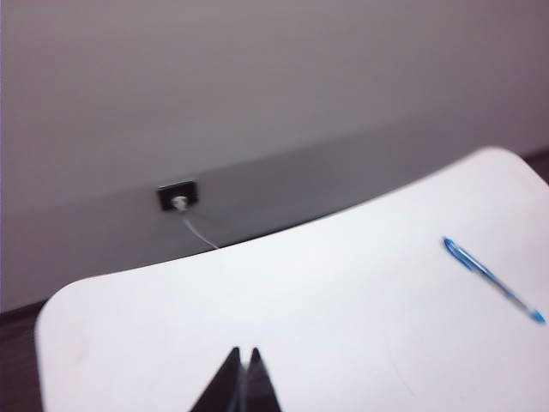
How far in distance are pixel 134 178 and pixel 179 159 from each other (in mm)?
103

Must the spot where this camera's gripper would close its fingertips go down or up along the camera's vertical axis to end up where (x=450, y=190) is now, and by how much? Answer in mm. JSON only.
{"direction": "up", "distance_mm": 62}

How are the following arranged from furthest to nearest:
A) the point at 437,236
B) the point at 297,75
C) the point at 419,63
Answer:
the point at 419,63 → the point at 297,75 → the point at 437,236

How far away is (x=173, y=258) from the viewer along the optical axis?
1.124m

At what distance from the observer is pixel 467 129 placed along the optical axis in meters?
1.165

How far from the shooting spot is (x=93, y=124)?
679 millimetres

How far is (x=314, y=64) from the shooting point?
75.9 cm

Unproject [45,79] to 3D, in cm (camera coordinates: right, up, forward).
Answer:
(-35.2, 19.0, 58.3)

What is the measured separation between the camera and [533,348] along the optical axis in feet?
1.495

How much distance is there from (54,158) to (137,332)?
1.428ft

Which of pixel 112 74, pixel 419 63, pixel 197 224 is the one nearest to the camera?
pixel 112 74

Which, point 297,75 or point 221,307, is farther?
point 297,75

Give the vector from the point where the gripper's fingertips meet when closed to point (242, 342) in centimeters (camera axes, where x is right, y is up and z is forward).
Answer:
(-3.4, -11.2, 33.6)

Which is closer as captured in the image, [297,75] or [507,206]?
[507,206]

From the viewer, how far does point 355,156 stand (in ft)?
3.496

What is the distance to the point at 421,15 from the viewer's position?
0.763m

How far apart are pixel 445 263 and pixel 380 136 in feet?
1.924

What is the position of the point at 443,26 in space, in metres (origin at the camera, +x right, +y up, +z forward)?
(0.332, 0.372, 0.806)

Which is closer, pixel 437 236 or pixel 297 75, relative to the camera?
pixel 437 236

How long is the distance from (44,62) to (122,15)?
0.133 metres

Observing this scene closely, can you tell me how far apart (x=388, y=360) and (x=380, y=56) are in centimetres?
61.7

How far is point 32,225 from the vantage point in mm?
815

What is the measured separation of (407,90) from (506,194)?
1.395ft

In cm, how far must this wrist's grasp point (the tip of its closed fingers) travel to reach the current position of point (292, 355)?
35.7

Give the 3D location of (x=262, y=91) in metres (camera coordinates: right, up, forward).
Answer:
(-0.039, 0.226, 0.762)

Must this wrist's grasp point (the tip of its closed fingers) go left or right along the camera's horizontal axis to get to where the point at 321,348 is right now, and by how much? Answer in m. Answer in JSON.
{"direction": "right", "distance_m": 0.053}

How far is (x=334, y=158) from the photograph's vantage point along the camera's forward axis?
3.402 feet
